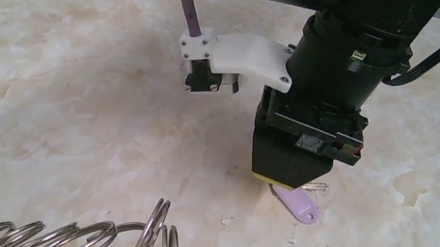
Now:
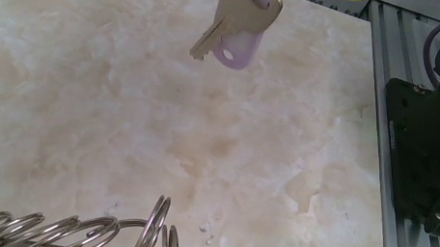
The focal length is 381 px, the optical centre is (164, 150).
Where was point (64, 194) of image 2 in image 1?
[194, 151]
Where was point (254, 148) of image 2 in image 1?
[366, 143]
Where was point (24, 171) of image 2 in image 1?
[164, 129]
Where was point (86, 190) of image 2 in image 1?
[212, 152]
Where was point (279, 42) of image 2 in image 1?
hidden
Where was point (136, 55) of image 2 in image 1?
hidden
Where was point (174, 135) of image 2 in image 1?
hidden
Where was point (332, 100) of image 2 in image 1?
out of view
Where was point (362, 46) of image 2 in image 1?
out of view
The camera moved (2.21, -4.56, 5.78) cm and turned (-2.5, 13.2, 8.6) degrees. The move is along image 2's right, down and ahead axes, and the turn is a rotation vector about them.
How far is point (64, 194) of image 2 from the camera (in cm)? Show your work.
In image 1: (194, 151)
Lens distortion: small
Corrected for the turn = (194, 151) rotated by (2.5, -13.2, -8.6) degrees = (105, 136)
Shift in y = 136 − 194 = -58 px
Pixels from centre = 136 − 150 = -14 px
Depth = (focal length × move down − pixels from centre × move ahead) ÷ shift = (381 × (-4.56) − (-14) × 5.78) ÷ (-58) = (-1737.36 − (-80.92)) ÷ (-58) = -1656.44 ÷ (-58) = 28.6 cm
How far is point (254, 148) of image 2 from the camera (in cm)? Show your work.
In image 1: (366, 143)
Lens distortion: small
Corrected for the turn = (366, 143) rotated by (2.5, -13.2, -8.6) degrees = (261, 106)
Shift in y = 106 − 148 = -42 px
Pixels from centre = 106 − 150 = -44 px
Depth = (focal length × move down − pixels from centre × move ahead) ÷ shift = (381 × (-4.56) − (-44) × 5.78) ÷ (-42) = (-1737.36 − (-254.32)) ÷ (-42) = -1483.04 ÷ (-42) = 35.3 cm
